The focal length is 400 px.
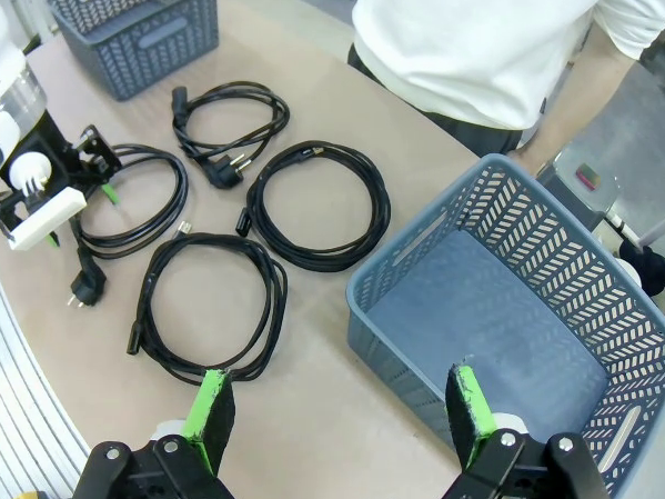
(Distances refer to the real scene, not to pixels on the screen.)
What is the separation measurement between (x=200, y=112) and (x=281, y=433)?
1.427 ft

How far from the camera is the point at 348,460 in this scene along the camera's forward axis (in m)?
0.35

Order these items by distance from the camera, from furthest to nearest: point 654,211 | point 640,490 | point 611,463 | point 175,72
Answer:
point 654,211 → point 175,72 → point 640,490 → point 611,463

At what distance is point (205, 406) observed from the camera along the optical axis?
108 mm

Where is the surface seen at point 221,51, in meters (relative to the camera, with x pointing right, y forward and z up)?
(-0.185, 0.599, 0.331)

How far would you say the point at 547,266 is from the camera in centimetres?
39.6

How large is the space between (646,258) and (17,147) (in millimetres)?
1998

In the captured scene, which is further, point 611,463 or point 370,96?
point 370,96

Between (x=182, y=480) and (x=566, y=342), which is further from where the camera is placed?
(x=566, y=342)

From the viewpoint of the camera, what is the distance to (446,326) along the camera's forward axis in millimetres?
415

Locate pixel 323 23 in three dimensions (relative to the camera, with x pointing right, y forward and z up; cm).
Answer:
(-5.3, 211.5, 132.8)

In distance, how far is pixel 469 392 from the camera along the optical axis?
0.11m

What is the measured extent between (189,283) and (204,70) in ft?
1.19

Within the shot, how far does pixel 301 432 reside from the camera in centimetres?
35.9

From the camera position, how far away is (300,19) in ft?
6.97

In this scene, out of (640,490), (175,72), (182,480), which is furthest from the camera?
(175,72)

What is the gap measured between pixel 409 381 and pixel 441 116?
42.0 centimetres

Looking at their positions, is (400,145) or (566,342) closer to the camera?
(566,342)

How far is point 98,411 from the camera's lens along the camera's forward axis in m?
0.35

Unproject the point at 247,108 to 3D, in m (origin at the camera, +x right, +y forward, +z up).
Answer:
(-0.121, 0.540, 0.201)

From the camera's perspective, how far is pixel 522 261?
42.4cm

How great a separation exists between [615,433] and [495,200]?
27.9 centimetres

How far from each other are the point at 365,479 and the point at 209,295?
0.816 feet
